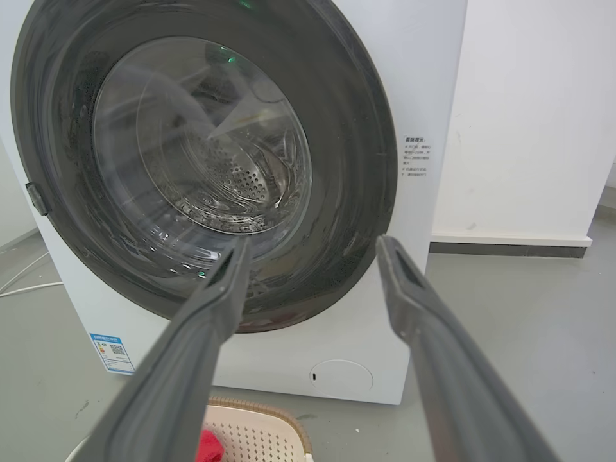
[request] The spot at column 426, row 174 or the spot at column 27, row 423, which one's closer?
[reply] The spot at column 426, row 174
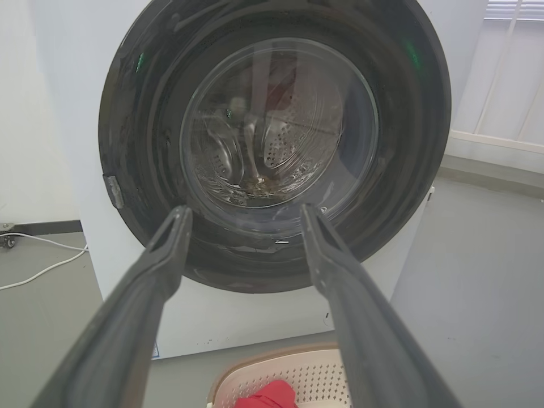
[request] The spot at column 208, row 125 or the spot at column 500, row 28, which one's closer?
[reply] The spot at column 208, row 125
